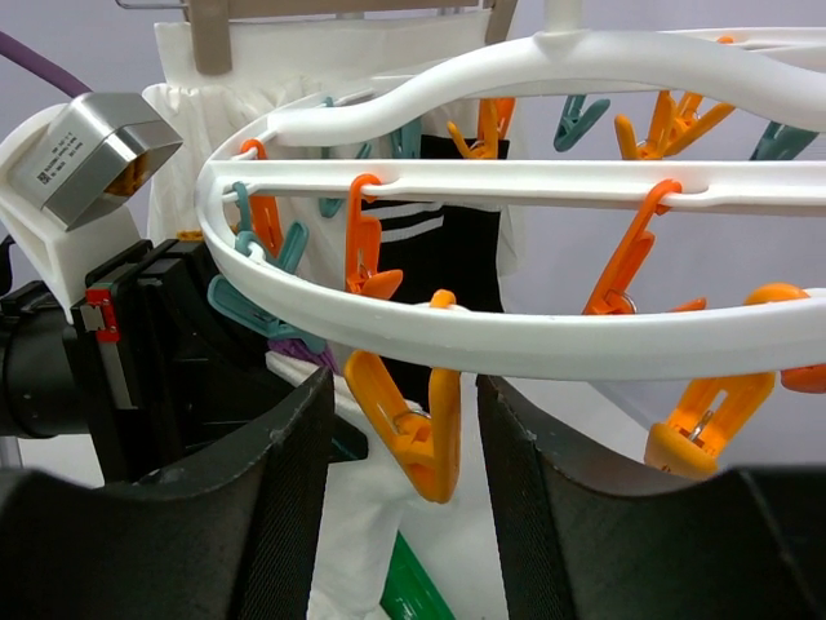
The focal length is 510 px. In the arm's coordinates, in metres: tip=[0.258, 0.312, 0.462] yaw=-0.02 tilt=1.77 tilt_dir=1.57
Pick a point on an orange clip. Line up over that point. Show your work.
Orange clip: pixel (426, 442)
Going straight down, the gripper lands at: (402, 397)
Gap right in the image ~ 0.007 m
Gap up in the image ~ -0.012 m
Image right, in the arm's axes = (cos(yaw), sin(yaw)) = (cos(-0.02), sin(-0.02)) = (1.000, -0.020)
Image up, in the arm's axes = (-sin(yaw), cos(yaw)) = (0.020, 1.000)
Move = gap right * image right + gap up * image up = 0.007 * (1.000, -0.020) + (-0.012) * (0.020, 1.000) = (0.007, -0.012) m
Goal = tip + move = (0.258, 0.312) + (0.007, -0.012) = (0.265, 0.300) m
Distance to move = sqrt(0.007**2 + (-0.012)**2) = 0.014 m
Lined up before the move (within 0.02 m)? 0.014 < 0.02, so yes
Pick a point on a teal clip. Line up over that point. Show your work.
Teal clip: pixel (781, 142)
Going straight down, the gripper lands at: (402, 397)
Gap right in the image ~ 0.192 m
Gap up in the image ~ 0.150 m
Image right, in the arm's axes = (cos(yaw), sin(yaw)) = (cos(-0.02), sin(-0.02)) = (1.000, -0.020)
Image up, in the arm's axes = (-sin(yaw), cos(yaw)) = (0.020, 1.000)
Move = gap right * image right + gap up * image up = 0.192 * (1.000, -0.020) + 0.150 * (0.020, 1.000) = (0.195, 0.146) m
Goal = tip + move = (0.258, 0.312) + (0.195, 0.146) = (0.453, 0.458) m
Distance to move = sqrt(0.195**2 + 0.146**2) = 0.244 m
Lined up before the move (within 0.02 m)? 0.244 >= 0.02, so no
